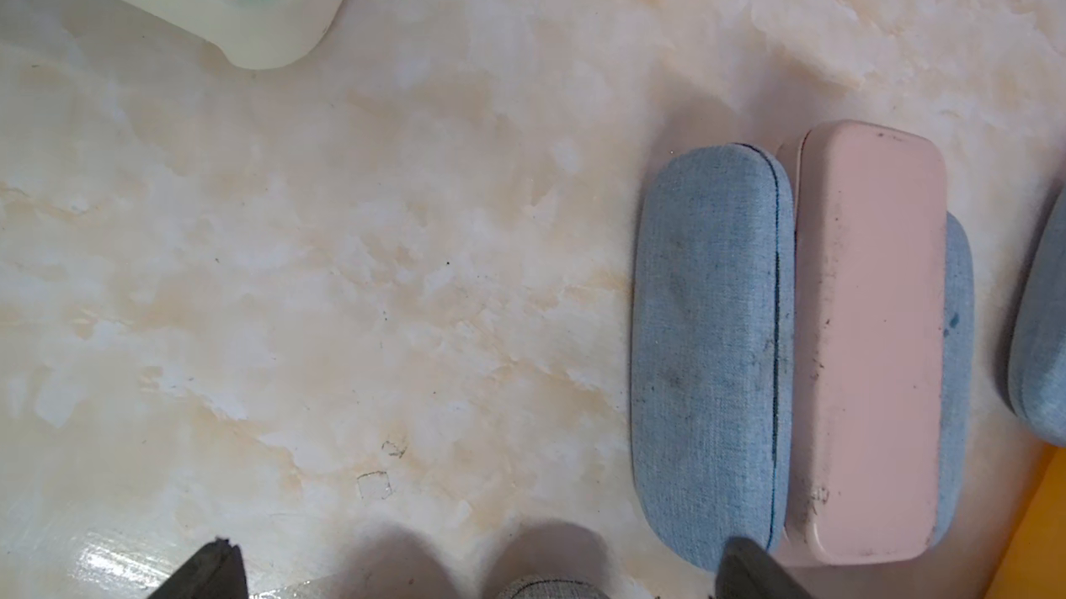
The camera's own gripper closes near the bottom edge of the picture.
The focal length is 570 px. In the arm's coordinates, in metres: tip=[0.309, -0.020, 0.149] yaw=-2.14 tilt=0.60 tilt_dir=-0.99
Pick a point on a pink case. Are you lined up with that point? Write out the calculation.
Pink case: at (866, 171)
Going straight down, the gripper lands at: (375, 425)
Offset right in the image ~ 0.180 m
Offset up in the image ~ 0.093 m
Image right, in the arm's axes = (cos(yaw), sin(yaw)) = (cos(-2.14), sin(-2.14)) = (-0.539, -0.842)
Image up, in the arm's axes = (-sin(yaw), cos(yaw)) = (0.842, -0.539)
Move = offset right * image right + offset up * image up = 0.180 * (-0.539, -0.842) + 0.093 * (0.842, -0.539) = (-0.019, -0.202) m
Goal = tip + move = (0.309, -0.020) + (-0.019, -0.202) = (0.290, -0.222) m
Distance to move = sqrt((-0.019)**2 + (-0.202)**2) = 0.203 m
Lined up (within 0.02 m)? 0.203 >= 0.02, so no
